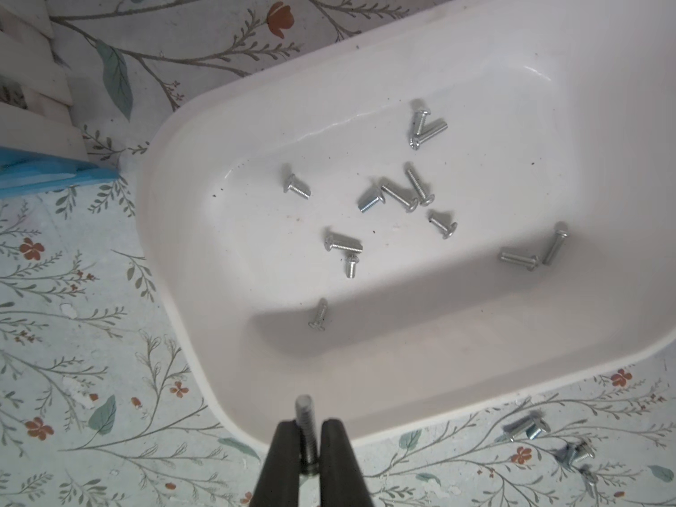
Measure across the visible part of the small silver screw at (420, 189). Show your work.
True span: about 2.6 cm
Opposite edges: (404, 167), (430, 203)
Span in pixels = sqrt((430 - 404)^2 + (203 - 167)^2) = 44 px
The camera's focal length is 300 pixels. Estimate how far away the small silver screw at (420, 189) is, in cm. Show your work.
Depth = focal length * true span / span in pixels = 300 * 2.6 / 44 = 17.7 cm
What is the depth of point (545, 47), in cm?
16.0
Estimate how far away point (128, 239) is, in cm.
19.5
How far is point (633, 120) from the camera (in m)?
0.149
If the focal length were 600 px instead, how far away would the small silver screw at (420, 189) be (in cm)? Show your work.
Depth = focal length * true span / span in pixels = 600 * 2.6 / 44 = 35.5 cm
